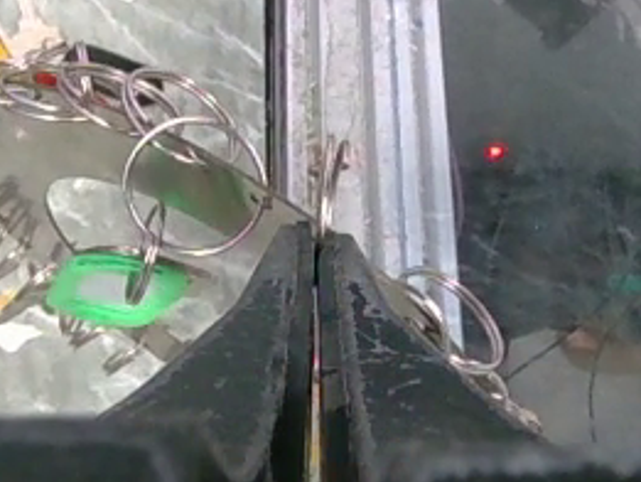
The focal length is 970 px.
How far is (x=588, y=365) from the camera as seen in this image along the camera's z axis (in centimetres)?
51.5

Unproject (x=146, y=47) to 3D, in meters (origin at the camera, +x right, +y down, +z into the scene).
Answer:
(-0.087, -0.096, 0.471)

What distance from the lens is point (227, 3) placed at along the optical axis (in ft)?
1.613

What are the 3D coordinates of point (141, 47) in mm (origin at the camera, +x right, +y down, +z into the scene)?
(-89, -96, 471)

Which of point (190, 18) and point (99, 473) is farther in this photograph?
point (190, 18)

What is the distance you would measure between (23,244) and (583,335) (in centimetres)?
29.0

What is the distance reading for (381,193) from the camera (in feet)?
1.609

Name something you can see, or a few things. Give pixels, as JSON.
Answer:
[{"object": "keyring", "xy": [92, 148]}]

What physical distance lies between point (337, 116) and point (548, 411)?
184 mm

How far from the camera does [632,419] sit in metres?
0.514

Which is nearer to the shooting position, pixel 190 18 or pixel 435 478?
pixel 435 478

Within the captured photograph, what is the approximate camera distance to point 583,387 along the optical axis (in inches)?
20.08

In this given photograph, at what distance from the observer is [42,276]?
42.9 cm

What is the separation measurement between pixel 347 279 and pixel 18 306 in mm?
326

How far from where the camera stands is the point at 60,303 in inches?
16.86

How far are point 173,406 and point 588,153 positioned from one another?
0.504 meters

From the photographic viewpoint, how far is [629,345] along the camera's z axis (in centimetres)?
52.7
